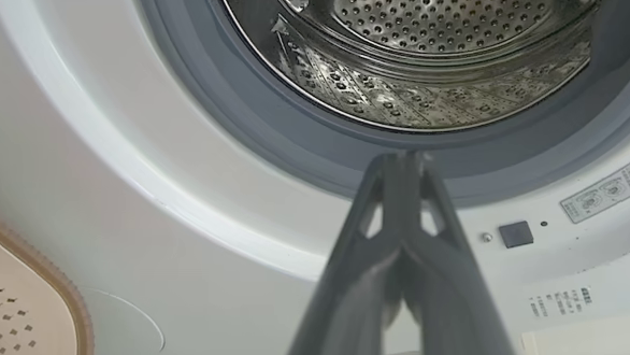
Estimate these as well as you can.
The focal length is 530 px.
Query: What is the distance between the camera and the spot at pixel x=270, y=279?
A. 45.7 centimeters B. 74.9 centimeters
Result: A
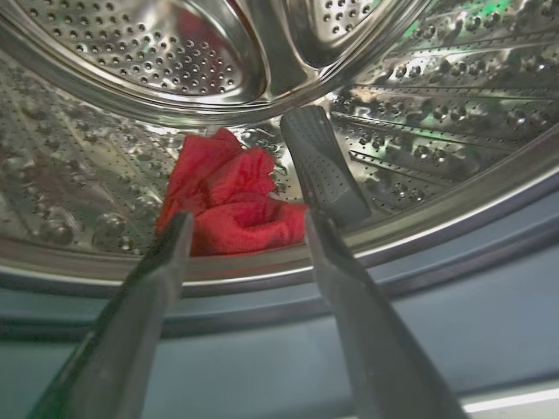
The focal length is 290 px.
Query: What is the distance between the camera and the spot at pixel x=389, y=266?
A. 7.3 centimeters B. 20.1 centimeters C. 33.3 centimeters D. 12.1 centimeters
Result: B
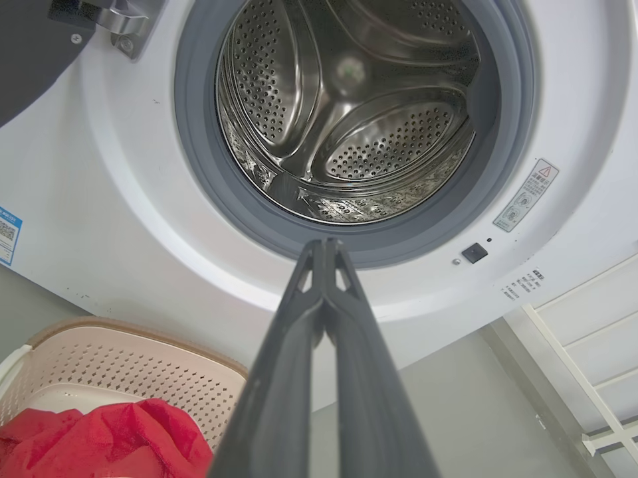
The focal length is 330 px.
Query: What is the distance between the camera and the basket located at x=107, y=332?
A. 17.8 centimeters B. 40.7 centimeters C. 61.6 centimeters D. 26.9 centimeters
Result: B
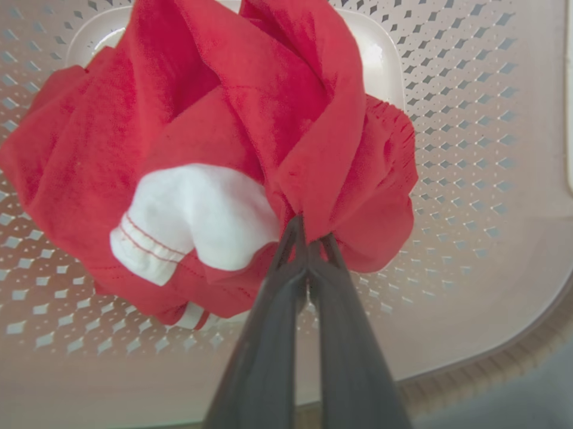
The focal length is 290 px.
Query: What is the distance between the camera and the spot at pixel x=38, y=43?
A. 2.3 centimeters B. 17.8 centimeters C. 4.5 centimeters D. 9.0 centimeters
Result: B
